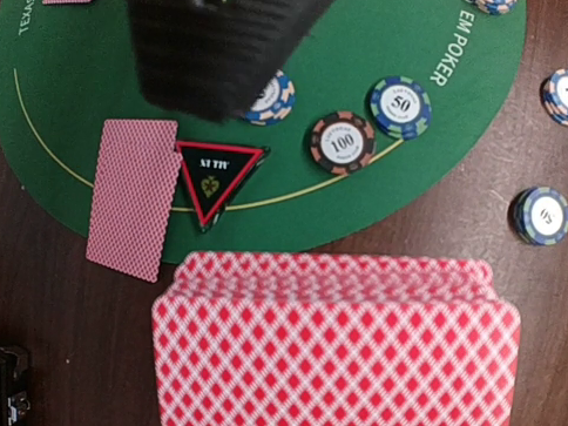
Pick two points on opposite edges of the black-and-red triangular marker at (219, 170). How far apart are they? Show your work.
Real size ≈ 4.5 cm
Opposite edges: (216, 215), (221, 145)
Size in pixels = √((221 − 216)² + (215 − 145)²) = 70 px
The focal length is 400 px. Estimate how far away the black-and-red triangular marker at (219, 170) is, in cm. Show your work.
Distance from the camera = focal length × real size / size in pixels = 400 × 4.5 / 70 = 25.7 cm
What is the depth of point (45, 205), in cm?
25.3
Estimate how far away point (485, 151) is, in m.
0.251
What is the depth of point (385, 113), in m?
0.242
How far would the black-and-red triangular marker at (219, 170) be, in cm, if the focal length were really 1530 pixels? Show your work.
Distance from the camera = focal length × real size / size in pixels = 1530 × 4.5 / 70 = 98.4 cm
